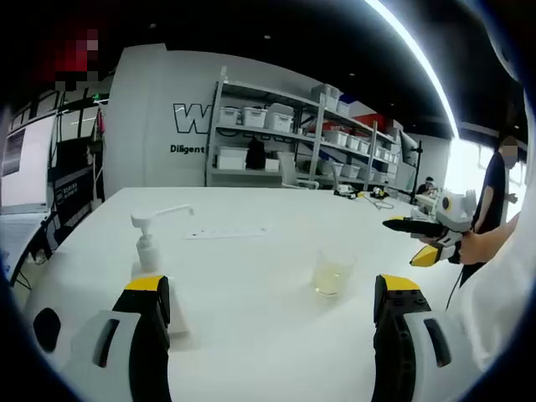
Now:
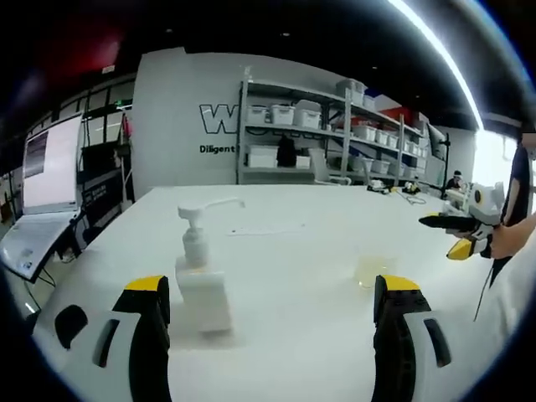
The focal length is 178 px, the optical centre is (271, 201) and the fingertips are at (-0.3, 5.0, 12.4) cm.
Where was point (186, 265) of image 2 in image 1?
[140, 270]
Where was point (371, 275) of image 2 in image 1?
[328, 281]
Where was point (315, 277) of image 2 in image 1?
[273, 282]
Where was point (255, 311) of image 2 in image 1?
[210, 315]
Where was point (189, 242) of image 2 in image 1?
[141, 249]
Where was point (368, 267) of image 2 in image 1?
[324, 273]
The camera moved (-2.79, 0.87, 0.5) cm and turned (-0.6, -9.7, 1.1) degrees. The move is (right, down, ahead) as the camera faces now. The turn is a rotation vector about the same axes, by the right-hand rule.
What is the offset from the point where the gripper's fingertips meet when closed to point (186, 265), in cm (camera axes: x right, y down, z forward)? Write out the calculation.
In image 1: (140, 270)
Lens distortion: too large to triangulate
Estimated depth ≈ 18.0 cm
Right of the camera ≈ -9.9 cm
Down from the camera ≈ 7.4 cm
Offset = (right, down, depth) - fingertips = (-9.9, 7.4, 18.0) - (-0.3, 5.0, 12.4) = (-9.6, 2.4, 5.6) cm
Would closing now pinch that exact spot? no
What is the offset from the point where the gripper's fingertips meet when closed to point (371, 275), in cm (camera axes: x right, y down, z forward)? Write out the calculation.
In image 1: (328, 281)
Lens distortion: too large to triangulate
Estimated depth ≈ 28.3 cm
Right of the camera ≈ 19.2 cm
Down from the camera ≈ 14.2 cm
Offset = (right, down, depth) - fingertips = (19.2, 14.2, 28.3) - (-0.3, 5.0, 12.4) = (19.5, 9.2, 15.9) cm
Would closing now pinch that exact spot? no
